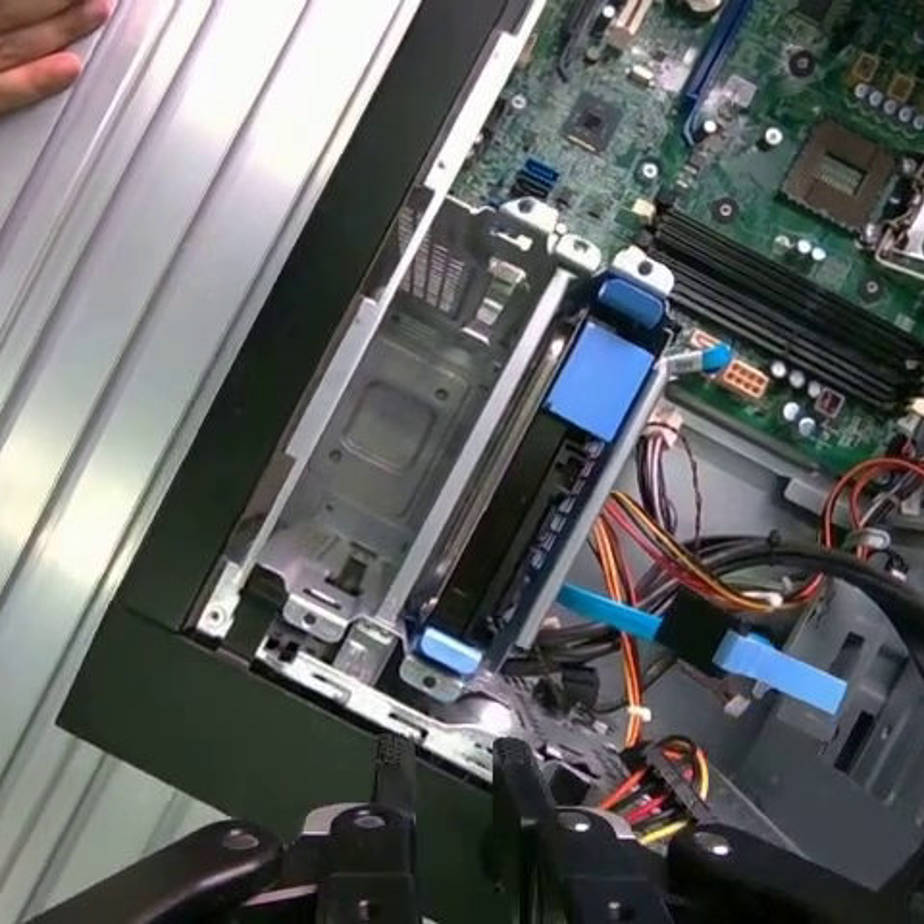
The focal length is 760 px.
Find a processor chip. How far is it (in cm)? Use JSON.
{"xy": [844, 172], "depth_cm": 33.9}
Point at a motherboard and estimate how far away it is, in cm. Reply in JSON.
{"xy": [809, 154], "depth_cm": 33.8}
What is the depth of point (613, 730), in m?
0.313
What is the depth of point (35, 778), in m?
0.367
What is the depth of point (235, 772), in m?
0.189
